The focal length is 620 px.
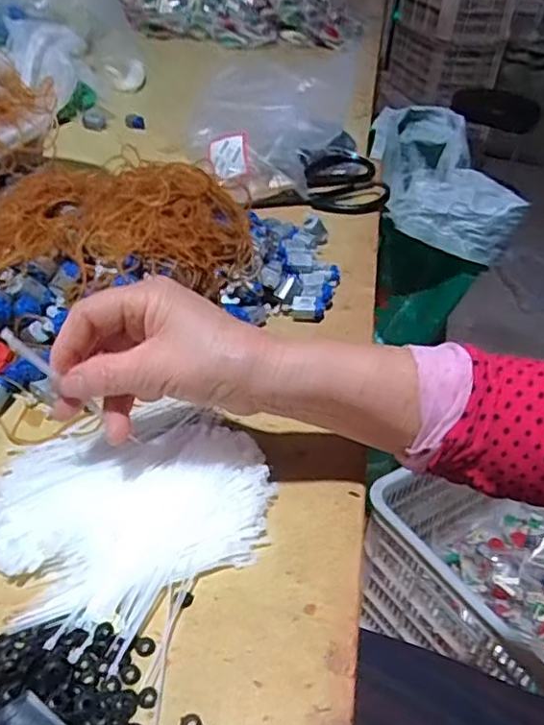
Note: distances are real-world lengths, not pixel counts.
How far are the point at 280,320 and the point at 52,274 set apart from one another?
18.6cm

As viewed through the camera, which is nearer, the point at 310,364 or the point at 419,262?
the point at 310,364

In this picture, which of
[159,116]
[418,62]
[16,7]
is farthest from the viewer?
[418,62]

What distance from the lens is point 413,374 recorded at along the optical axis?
0.340m

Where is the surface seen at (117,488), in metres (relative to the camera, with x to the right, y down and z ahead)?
(-0.094, 0.078, 0.376)

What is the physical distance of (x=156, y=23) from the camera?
135.4cm

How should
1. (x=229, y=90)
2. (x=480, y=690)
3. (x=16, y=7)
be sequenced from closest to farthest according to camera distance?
(x=480, y=690), (x=229, y=90), (x=16, y=7)

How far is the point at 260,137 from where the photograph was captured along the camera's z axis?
2.413 ft

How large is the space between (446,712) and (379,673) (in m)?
0.063

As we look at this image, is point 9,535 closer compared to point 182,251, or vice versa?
point 9,535

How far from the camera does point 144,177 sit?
0.503 m

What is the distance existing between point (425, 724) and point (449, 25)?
239.7 cm

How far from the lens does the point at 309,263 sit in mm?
583

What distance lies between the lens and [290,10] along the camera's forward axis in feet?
4.517

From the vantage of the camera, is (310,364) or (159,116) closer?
(310,364)

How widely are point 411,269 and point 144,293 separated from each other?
0.540m

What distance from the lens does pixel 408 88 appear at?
2.574 m

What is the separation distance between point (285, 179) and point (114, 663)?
1.885 feet

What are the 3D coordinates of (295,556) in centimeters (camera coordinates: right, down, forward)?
(1.4, 11.5, 35.2)

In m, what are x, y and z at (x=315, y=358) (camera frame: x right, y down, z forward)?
(0.024, 0.000, 0.336)

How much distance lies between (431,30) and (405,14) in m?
0.260

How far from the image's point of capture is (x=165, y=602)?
325 mm

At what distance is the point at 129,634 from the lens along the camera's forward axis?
0.304m
